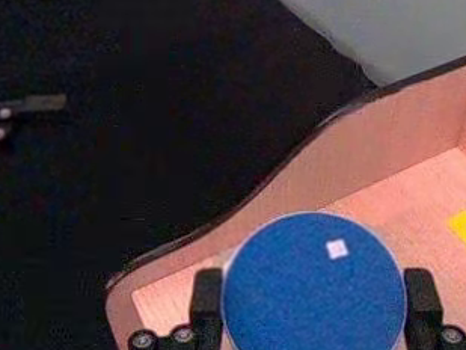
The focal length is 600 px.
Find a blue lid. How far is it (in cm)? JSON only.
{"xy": [314, 299], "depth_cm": 15.0}
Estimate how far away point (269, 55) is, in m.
0.500
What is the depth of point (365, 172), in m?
0.272
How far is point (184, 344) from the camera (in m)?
0.135
